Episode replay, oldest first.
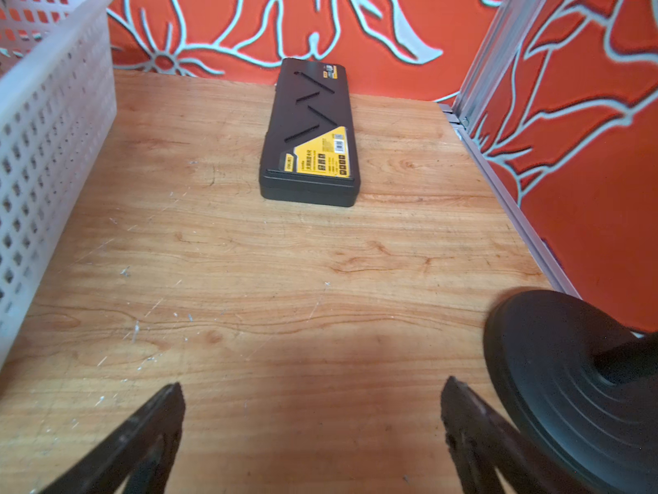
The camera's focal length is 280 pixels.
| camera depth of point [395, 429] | 0.157 m |
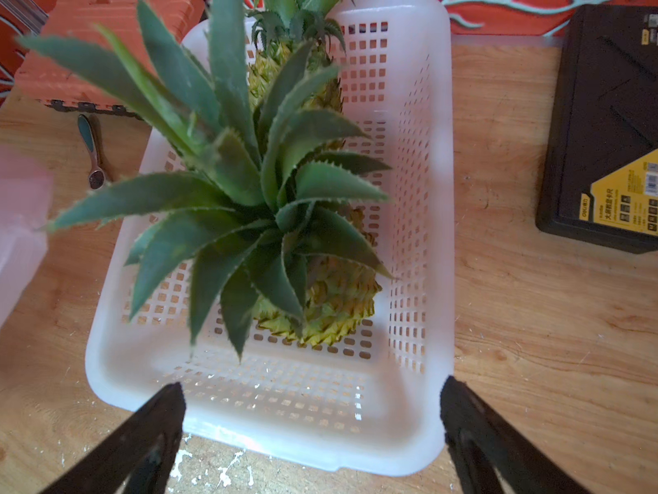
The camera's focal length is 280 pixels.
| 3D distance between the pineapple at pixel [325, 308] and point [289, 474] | 0.193 m |
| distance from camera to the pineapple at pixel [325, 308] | 0.167 m |
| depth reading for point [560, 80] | 0.307 m |
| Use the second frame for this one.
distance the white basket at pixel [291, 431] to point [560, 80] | 0.408 m |
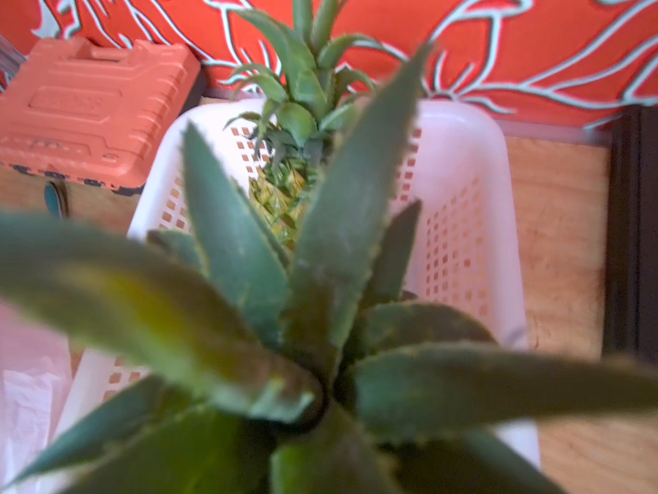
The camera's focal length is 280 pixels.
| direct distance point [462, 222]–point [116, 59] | 0.476 m |
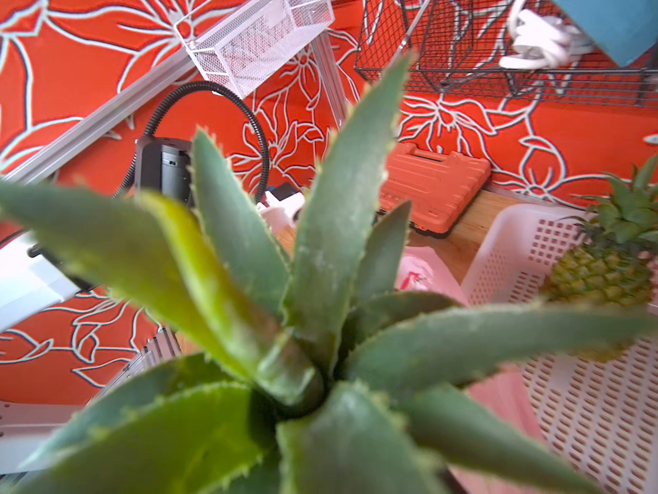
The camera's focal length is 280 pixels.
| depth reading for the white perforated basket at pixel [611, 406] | 0.362 m |
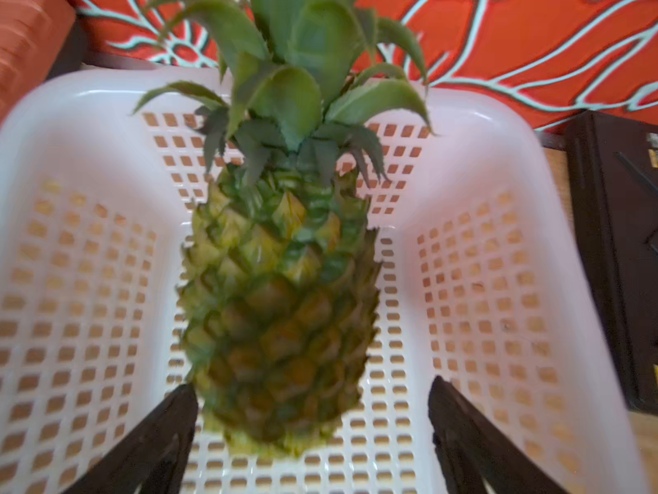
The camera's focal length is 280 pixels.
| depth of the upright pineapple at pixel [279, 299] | 0.094 m |
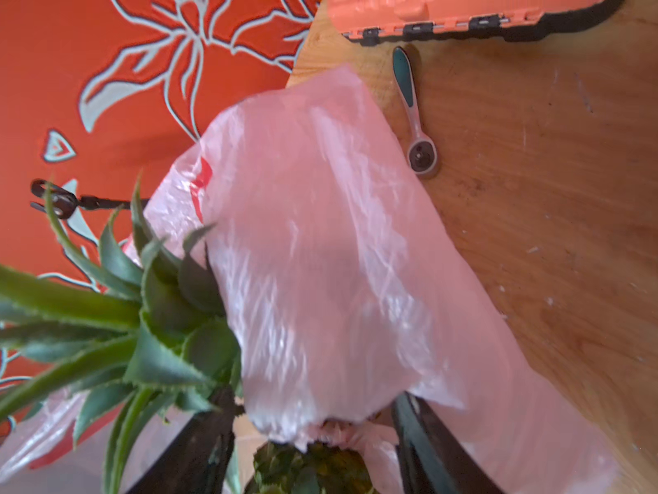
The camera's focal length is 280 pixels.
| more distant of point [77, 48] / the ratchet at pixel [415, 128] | point [77, 48] |
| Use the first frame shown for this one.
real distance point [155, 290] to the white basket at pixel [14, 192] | 0.083 m |
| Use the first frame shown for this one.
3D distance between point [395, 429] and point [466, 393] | 0.083 m |
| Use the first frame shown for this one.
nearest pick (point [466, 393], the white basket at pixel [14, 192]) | point [466, 393] |
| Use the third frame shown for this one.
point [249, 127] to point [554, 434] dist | 0.335 m |
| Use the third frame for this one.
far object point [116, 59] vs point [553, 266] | point [116, 59] |
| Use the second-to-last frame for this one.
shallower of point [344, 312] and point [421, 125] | point [344, 312] |
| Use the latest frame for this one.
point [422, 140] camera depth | 0.257 m |
